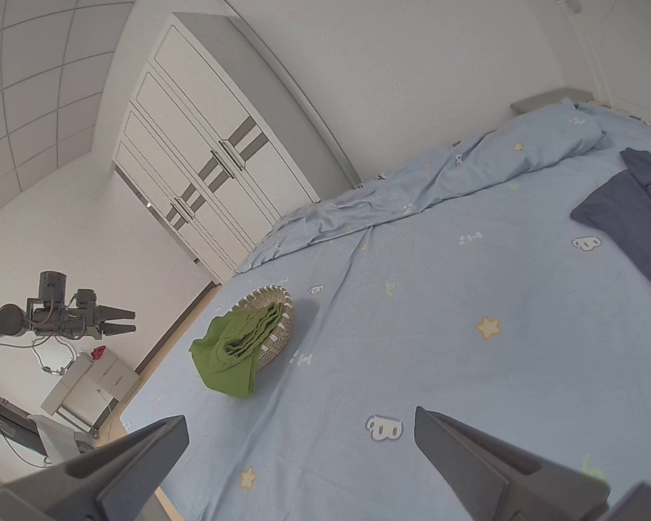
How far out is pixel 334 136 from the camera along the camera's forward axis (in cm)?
171.5

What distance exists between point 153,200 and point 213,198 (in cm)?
85.2

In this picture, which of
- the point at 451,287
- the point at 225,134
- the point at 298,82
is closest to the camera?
the point at 451,287

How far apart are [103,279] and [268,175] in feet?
9.21

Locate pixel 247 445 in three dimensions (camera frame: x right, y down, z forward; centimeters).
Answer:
(-13.0, 31.8, 34.0)

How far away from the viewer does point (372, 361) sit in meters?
0.38

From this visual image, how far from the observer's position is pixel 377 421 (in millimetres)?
282

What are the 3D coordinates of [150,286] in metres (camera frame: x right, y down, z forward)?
(-2.457, 0.306, 2.941)

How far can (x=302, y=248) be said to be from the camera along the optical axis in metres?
1.03

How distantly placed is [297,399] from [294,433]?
6.5 centimetres

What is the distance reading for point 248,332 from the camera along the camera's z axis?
462 mm

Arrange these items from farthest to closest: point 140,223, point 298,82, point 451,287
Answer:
point 140,223, point 298,82, point 451,287

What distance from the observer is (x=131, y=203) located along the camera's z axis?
2.98 metres

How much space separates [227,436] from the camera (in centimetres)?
37.7

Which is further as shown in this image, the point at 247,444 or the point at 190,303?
the point at 190,303

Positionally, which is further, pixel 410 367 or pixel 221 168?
pixel 221 168

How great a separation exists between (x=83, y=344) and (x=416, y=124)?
4031mm

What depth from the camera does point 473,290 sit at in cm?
38.0

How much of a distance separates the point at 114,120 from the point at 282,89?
229.6cm

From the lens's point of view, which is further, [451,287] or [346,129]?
[346,129]

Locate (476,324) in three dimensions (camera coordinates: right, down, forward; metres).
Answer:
(0.223, 0.086, 0.327)

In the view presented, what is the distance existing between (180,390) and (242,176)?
136.0 centimetres

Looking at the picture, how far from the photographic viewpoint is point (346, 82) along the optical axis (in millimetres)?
1457
